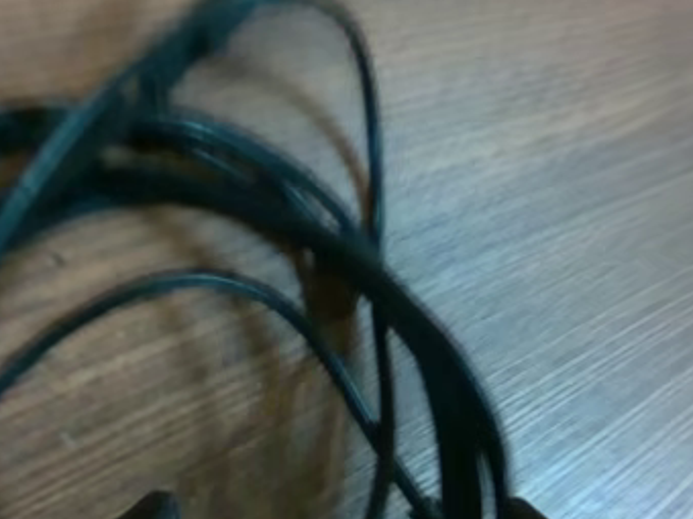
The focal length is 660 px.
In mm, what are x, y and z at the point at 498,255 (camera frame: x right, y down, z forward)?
(42, -1, 182)

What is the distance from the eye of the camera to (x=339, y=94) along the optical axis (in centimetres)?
15.8

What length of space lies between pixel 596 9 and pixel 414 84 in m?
0.08

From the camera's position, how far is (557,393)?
0.19 metres

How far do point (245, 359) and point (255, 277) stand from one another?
0.02 metres

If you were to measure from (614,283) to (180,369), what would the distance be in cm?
14.0

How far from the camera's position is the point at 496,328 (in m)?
0.18

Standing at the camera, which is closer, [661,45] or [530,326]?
[530,326]

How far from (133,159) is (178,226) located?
1.6cm

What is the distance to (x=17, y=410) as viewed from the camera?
0.12m

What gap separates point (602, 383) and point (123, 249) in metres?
0.15

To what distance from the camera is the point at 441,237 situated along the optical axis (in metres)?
0.17

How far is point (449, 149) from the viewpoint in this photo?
0.574 ft

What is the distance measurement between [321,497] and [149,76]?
0.315 ft

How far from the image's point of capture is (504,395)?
0.18 metres

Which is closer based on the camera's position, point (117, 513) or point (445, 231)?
point (117, 513)

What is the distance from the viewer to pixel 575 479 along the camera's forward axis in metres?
0.19

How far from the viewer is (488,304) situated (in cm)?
17.8

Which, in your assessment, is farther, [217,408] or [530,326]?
[530,326]

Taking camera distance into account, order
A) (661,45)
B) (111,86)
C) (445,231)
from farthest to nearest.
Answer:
(661,45) > (445,231) > (111,86)

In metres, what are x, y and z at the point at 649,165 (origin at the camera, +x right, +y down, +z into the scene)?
(0.101, -0.031, 0.221)

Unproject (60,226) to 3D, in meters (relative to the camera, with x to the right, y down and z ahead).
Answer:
(-0.053, -0.006, 0.123)

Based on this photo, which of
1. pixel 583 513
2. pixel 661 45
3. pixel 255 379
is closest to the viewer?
pixel 255 379
